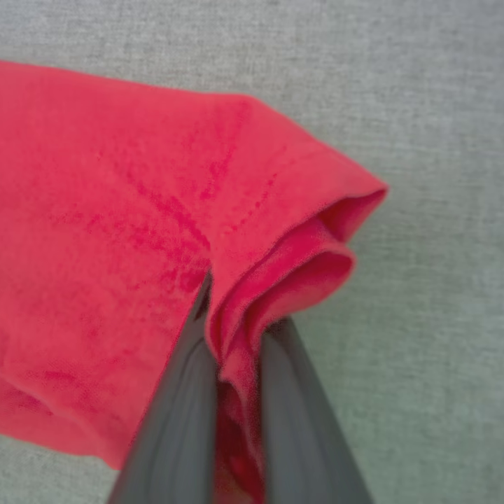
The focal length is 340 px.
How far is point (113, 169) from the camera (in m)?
0.12
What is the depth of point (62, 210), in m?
0.12
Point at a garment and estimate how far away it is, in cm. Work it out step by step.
Pixel: (24, 198)
Endpoints: (24, 440), (95, 76)
Span in the image = sqrt((95 - 24)**2 + (440 - 76)**2) = 371 px
Physical span ~ 13.8 cm
Distance = focal length * physical span / span in the image = 340 * 13.8 / 371 = 12.6 cm
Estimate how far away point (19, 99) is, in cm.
12.5
